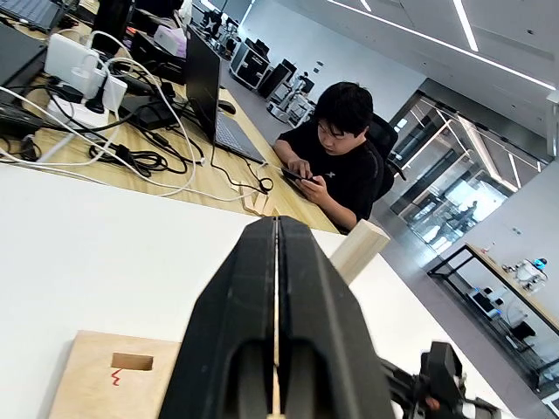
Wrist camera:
Depth-wise, which is further back, the spot at pixel (17, 229) or the spot at pixel (92, 213)? Tell me briefly.
The spot at pixel (92, 213) is more distant.
depth from camera for the spot at pixel (105, 312)
Tell me briefly.
It's 27.9 cm away.
If I'm looking through this camera, how far away is the spot at pixel (324, 261)? Tell me briefly.
I'd estimate 7.1 cm.
If I'm looking through this camera, how far away is the spot at pixel (196, 178)? Tell me briefly.
Around 61.7 cm.
Depth order question: does the spot at pixel (122, 248) come after the spot at pixel (130, 367) going away from the camera? Yes or no?
yes
Estimate the real-world distance between the spot at pixel (130, 367) and the spot at pixel (196, 178). Tell me briefly.
~44.0 cm
Distance of the spot at pixel (92, 213) relative to the spot at pixel (105, 312)? Tell me briefly.
Just about 15.2 cm.
